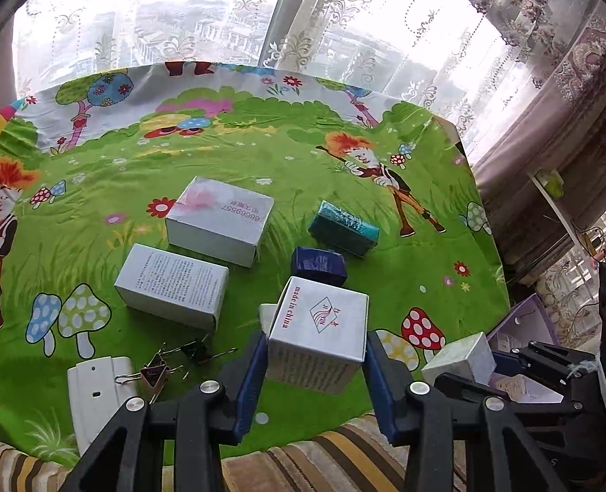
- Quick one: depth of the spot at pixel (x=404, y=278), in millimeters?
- The distance from the camera to the spot at pixel (x=404, y=278) is 290 mm.
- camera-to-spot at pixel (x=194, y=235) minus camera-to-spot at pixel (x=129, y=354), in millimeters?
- The additional distance from the camera to the spot at pixel (x=194, y=235), beyond the spot at pixel (x=129, y=354), is 58 mm.
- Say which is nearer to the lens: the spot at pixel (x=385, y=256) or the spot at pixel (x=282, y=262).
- In the depth comparison of the spot at pixel (x=385, y=256) and the spot at pixel (x=282, y=262), the closer one is the spot at pixel (x=282, y=262).
